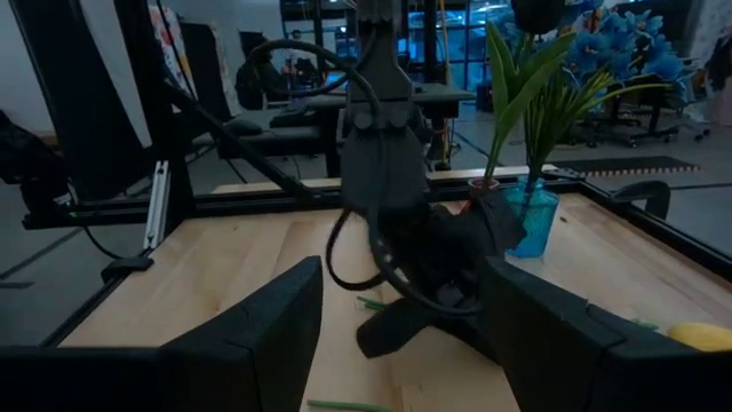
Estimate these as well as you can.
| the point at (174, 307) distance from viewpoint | 16.5 in |
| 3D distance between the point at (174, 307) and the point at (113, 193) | 134.0 in |
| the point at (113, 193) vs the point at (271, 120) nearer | the point at (271, 120) |
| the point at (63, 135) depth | 107.5 in |
